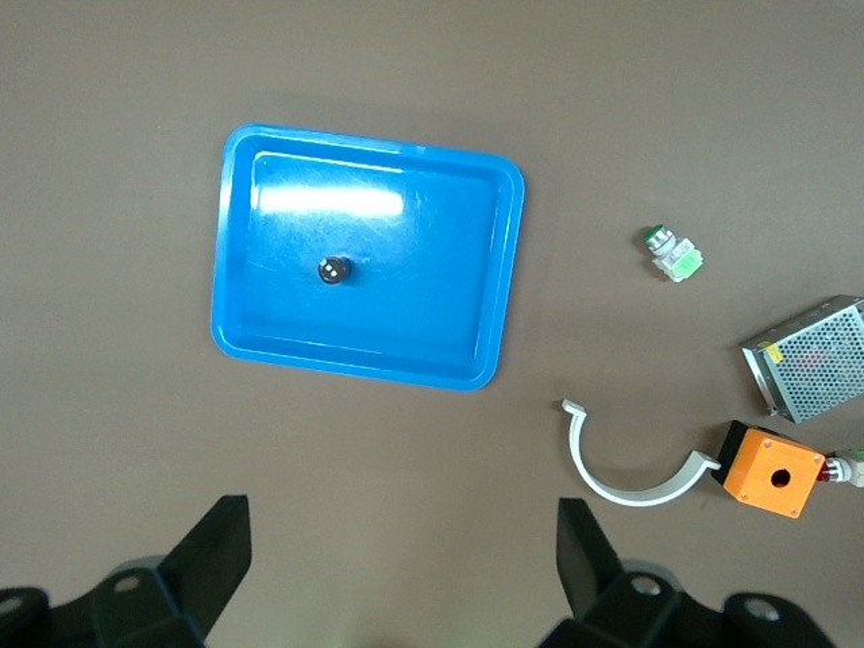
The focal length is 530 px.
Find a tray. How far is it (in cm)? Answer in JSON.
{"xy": [367, 250], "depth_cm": 61.0}
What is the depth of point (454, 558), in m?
0.670
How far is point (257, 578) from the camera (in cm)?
68.4
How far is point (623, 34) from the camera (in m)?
0.566
